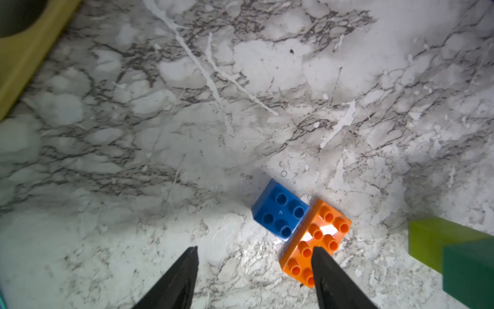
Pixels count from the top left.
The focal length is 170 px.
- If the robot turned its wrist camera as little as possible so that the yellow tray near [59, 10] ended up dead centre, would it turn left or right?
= left
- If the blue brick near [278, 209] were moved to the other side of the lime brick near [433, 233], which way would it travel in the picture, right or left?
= right
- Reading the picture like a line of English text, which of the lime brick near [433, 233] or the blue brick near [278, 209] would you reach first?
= the blue brick
